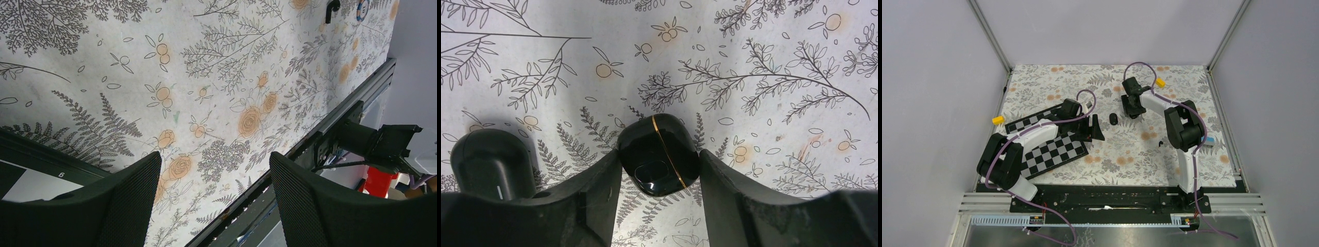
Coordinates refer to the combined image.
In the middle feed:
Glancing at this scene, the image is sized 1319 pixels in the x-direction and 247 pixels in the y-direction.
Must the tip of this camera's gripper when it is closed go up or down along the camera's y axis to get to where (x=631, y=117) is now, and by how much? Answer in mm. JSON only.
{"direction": "up", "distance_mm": 23}

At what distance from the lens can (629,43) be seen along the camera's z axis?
0.404 ft

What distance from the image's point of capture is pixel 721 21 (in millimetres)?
122

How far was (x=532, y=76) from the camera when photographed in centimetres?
12.6

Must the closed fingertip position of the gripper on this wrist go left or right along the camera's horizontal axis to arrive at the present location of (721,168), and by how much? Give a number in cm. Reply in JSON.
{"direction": "right", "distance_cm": 2.9}

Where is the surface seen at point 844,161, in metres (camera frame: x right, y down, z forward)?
(0.140, 0.027, 0.169)

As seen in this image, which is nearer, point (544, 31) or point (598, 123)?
point (544, 31)

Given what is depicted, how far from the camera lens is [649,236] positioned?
0.607ft

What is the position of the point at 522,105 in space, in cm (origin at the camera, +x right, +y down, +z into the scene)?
(-8.3, -1.2, 13.3)

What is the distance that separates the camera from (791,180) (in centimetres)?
17.2

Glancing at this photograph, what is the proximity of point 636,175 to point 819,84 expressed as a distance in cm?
12.9

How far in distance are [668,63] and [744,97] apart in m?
0.053

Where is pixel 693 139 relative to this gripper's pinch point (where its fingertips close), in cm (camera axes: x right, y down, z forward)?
(2.2, -0.9, 0.2)

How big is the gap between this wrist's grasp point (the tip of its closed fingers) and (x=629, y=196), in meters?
0.046

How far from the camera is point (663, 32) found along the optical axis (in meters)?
0.122

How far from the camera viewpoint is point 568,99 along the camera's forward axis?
0.133 m

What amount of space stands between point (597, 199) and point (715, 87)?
0.094 metres

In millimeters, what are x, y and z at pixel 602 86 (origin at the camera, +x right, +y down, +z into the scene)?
(-35, -23, 132)

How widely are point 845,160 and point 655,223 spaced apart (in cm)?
15.5

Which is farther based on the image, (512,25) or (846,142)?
(846,142)

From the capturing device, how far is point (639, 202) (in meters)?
0.170

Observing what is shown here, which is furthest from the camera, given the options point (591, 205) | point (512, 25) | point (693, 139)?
point (693, 139)

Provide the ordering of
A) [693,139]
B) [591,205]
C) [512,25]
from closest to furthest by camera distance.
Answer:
[591,205]
[512,25]
[693,139]

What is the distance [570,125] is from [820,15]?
16.1 cm

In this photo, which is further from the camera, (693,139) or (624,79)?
(693,139)

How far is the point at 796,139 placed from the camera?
0.157 meters
